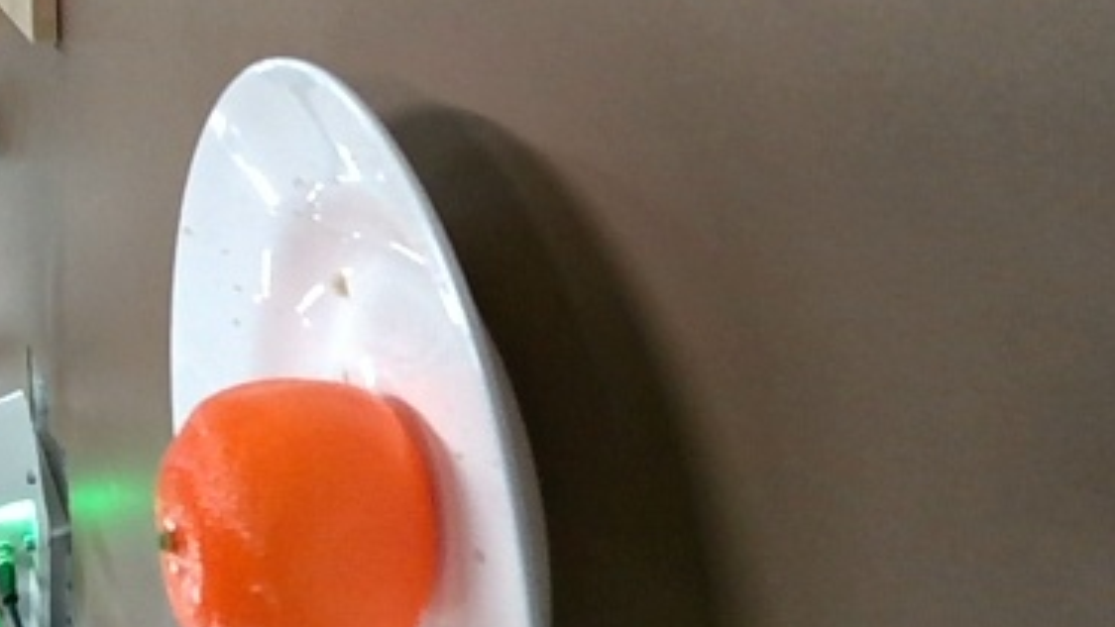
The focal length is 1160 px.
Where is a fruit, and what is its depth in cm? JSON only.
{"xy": [298, 515], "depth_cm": 25.0}
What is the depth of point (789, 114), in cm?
16.9
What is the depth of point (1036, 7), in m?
0.132
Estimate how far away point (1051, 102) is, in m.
0.132
